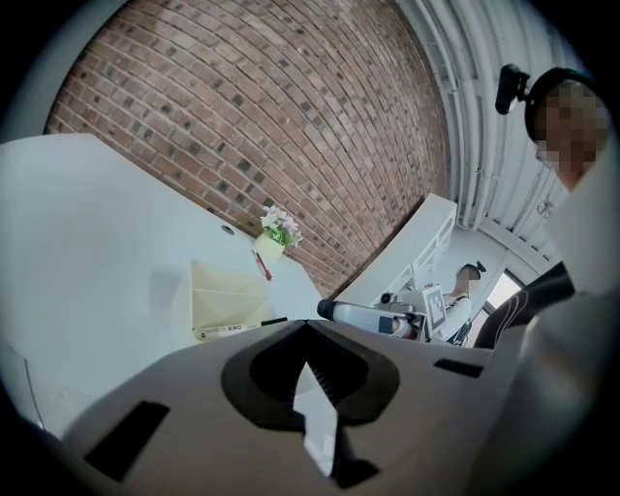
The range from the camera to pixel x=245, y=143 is 459 millimeters.
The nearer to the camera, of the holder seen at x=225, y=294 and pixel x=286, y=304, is the holder seen at x=225, y=294.
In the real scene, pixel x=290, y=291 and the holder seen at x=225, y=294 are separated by 362 millimeters, point to point.
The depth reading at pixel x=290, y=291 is 510 millimeters.
